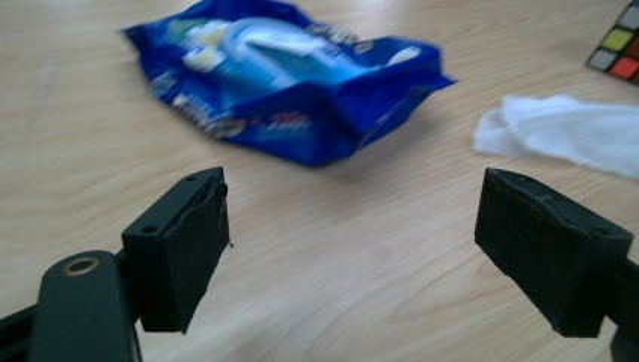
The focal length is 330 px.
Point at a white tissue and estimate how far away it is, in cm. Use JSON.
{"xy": [559, 127], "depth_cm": 22.8}
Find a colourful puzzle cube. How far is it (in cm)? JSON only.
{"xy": [614, 59], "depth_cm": 29.4}
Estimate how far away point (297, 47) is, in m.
0.201
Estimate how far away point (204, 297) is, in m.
0.137
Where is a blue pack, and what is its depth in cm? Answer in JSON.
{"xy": [299, 92], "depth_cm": 17.3}
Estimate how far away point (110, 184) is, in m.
0.173
